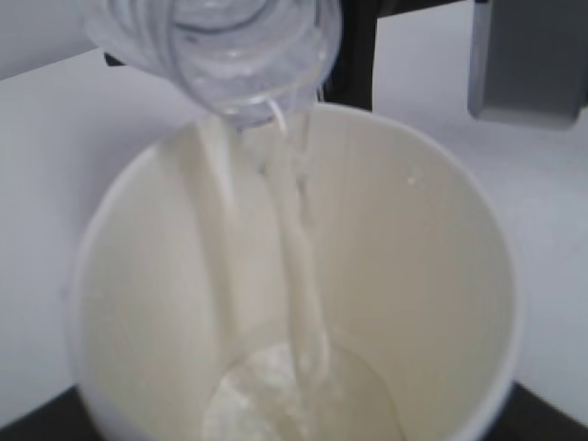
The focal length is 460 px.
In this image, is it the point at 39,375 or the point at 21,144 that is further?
the point at 21,144

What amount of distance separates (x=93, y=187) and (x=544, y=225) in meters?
0.259

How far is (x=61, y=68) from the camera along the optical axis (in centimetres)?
39.3

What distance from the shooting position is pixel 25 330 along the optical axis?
21.1 centimetres

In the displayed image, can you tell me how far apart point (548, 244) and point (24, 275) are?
0.266 metres

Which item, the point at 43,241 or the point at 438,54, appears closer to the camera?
the point at 43,241

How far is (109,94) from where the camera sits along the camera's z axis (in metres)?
0.361

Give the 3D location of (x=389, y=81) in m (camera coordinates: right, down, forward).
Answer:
(0.077, -0.112, 0.371)

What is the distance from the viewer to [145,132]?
0.323m

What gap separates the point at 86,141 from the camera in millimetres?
317

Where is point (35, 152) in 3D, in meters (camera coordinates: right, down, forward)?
(-0.170, -0.045, 0.308)

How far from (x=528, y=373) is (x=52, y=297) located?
21.4 cm

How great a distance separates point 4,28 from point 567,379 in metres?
0.440

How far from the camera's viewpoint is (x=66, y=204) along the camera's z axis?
0.889ft

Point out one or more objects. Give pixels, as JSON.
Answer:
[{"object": "cup", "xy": [419, 277]}]

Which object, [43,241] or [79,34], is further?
[79,34]

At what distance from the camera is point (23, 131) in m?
0.325

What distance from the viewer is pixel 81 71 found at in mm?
389
